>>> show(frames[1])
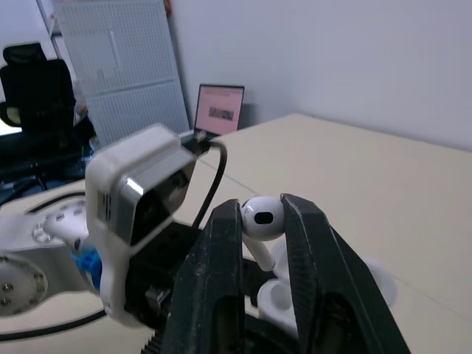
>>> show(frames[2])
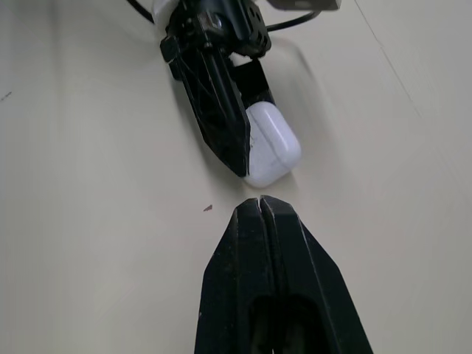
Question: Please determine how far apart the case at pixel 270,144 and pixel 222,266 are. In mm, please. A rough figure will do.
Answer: approx. 128 mm

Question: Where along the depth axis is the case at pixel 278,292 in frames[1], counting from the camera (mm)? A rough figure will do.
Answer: approx. 118 mm

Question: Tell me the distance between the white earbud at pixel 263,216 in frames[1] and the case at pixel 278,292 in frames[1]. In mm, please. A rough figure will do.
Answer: approx. 41 mm

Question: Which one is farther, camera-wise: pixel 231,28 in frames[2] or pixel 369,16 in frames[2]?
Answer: pixel 369,16 in frames[2]

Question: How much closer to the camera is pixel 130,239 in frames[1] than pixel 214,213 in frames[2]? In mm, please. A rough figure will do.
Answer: 46 mm

